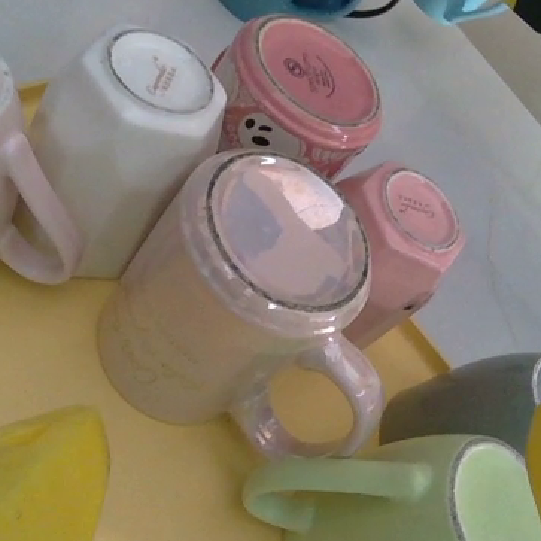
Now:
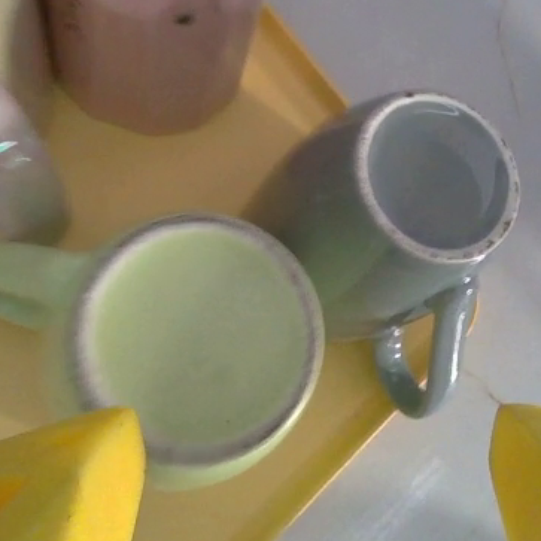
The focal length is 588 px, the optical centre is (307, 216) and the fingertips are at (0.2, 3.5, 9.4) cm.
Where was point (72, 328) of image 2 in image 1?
[450, 514]
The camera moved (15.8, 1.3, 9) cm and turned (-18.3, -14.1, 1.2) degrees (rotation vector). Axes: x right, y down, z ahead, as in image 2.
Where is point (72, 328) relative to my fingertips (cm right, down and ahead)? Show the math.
Match in image 1: (450, 514)
Lens distortion: small
With the camera's turn undone = (450, 514) rotated by (18.3, 14.1, -1.2) degrees = (597, 316)
Shift in x = 597 - 72 = 525 px
Pixels from centre = 597 - 307 = 290 px
Depth = (focal length * move right - pixels from centre * move ahead) / shift = (588 * 15.8 - 290 * 9) / 525 = (9290.4 - 2610) / 525 = 6680.4 / 525 = 12.7 cm
Right of the camera = (x - centre x) * depth / focal length = (72 - 307) * 12.7 / 588 = -5.1 cm
Down from the camera = (y - centre y) * depth / focal length = (328 - 216) * 12.7 / 588 = 2.4 cm
Offset = (right, down, depth) - fingertips = (-5.1, 2.4, 12.7) - (0.2, 3.5, 9.4) = (-5.3, -1.1, 3.3) cm
Between the fingers? no
